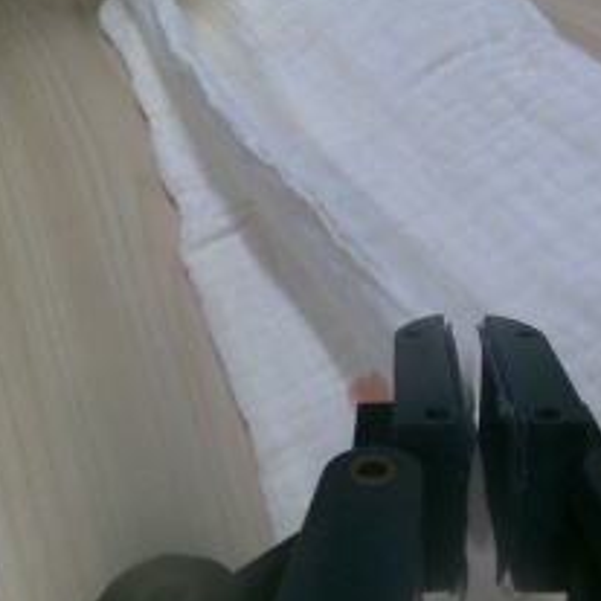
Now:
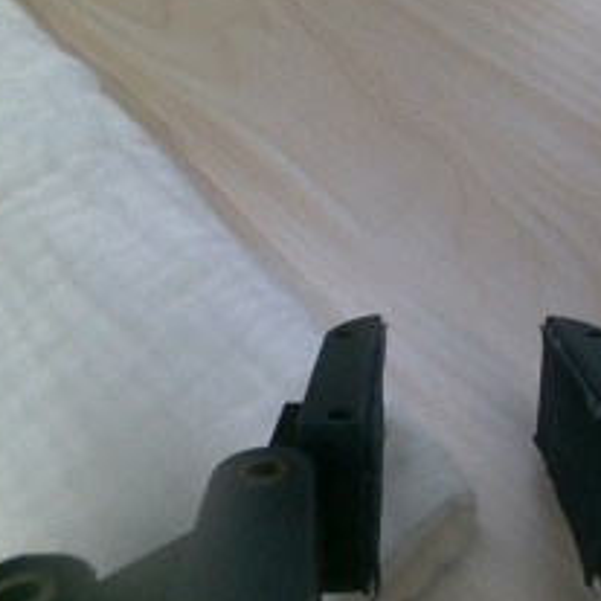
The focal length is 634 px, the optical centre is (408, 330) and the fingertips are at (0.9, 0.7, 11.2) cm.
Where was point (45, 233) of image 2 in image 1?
[501, 79]
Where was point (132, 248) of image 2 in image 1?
[575, 96]
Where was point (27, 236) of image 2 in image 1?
[484, 81]
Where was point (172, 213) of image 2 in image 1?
out of view
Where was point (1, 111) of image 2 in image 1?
out of view
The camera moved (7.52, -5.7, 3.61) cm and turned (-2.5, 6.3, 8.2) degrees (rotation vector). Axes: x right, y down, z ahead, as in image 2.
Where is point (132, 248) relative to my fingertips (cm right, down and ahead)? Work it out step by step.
Same point in image 1: (575, 96)
Lens distortion: small
Without the rotation = (575, 96) rotated by (2.5, -6.3, -8.2) degrees = (468, 52)
Disparity in x = 468 − 132 = 336 px
Pixels from centre = 468 − 408 = 60 px
Depth = (focal length × move right − pixels from centre × move ahead) ÷ disparity = (634 × 7.52 − 60 × 3.61) ÷ 336 = (4767.68 − 216.6) ÷ 336 = 4551.08 ÷ 336 = 13.5 cm
Right of the camera = (x − centre x) × depth ÷ focal length = (132 − 408) × 13.5 ÷ 634 = -5.9 cm
Down from the camera = (y − centre y) × depth ÷ focal length = (248 − 330) × 13.5 ÷ 634 = -1.7 cm
From the fingertips = (right, down, depth) − fingertips = (-5.9, -1.7, 13.5) − (0.9, 0.7, 11.2) = (-6.8, -2.4, 2.3) cm
Between the fingers? no
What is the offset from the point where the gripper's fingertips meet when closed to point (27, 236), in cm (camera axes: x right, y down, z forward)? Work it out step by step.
Same point in image 1: (484, 81)
Lens distortion: small
Without the rotation = (484, 81) rotated by (2.5, -6.3, -8.2) degrees = (376, 46)
Disparity in x = 376 − 27 = 349 px
Pixels from centre = 376 − 408 = -32 px
Depth = (focal length × move right − pixels from centre × move ahead) ÷ disparity = (634 × 7.52 − (-32) × 3.61) ÷ 349 = (4767.68 − (-115.52)) ÷ 349 = 4883.2 ÷ 349 = 14.0 cm
Right of the camera = (x − centre x) × depth ÷ focal length = (27 − 408) × 14.0 ÷ 634 = -8.4 cm
Down from the camera = (y − centre y) × depth ÷ focal length = (236 − 330) × 14.0 ÷ 634 = -2.1 cm
From the fingertips = (right, down, depth) − fingertips = (-8.4, -2.1, 14.0) − (0.9, 0.7, 11.2) = (-9.3, -2.8, 2.8) cm
Between the fingers? no
